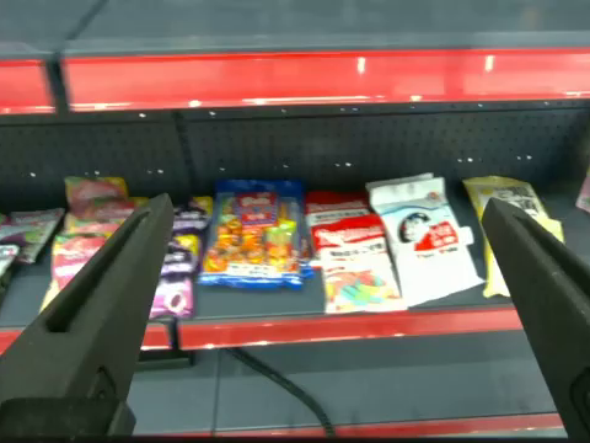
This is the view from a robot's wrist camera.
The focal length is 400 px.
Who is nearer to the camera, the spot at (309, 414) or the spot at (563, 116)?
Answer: The spot at (563, 116)
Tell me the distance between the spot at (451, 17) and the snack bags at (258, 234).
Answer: 426 mm
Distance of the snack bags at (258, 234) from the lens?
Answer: 678 mm
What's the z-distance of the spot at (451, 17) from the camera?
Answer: 365 mm
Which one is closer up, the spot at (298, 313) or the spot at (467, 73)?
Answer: The spot at (467, 73)
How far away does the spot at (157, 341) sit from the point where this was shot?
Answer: 611 mm
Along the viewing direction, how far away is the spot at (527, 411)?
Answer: 889 mm
